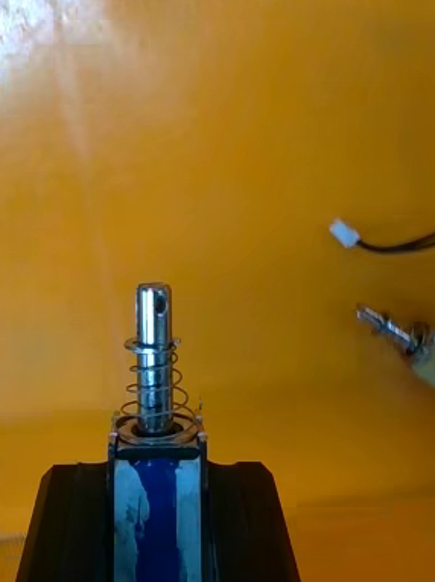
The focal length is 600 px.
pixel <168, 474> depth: 3.8 in.
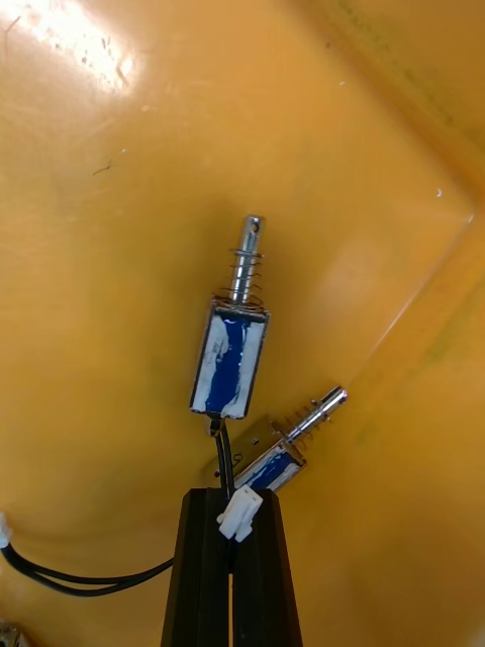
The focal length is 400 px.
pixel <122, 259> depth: 4.0 in.
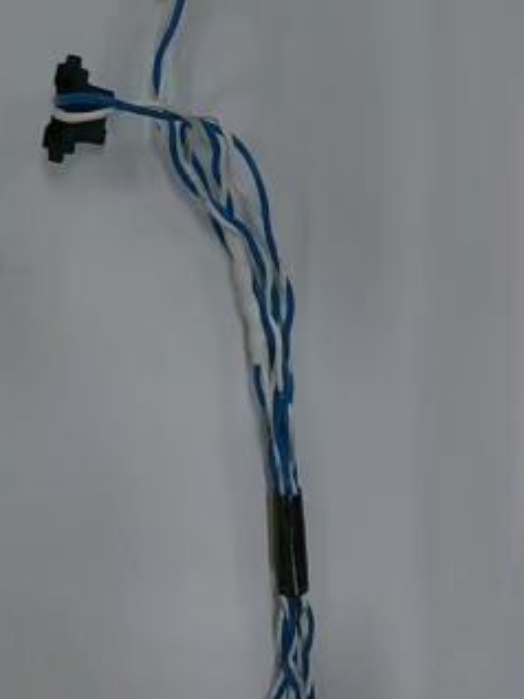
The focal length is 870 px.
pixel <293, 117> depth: 5.4 in.
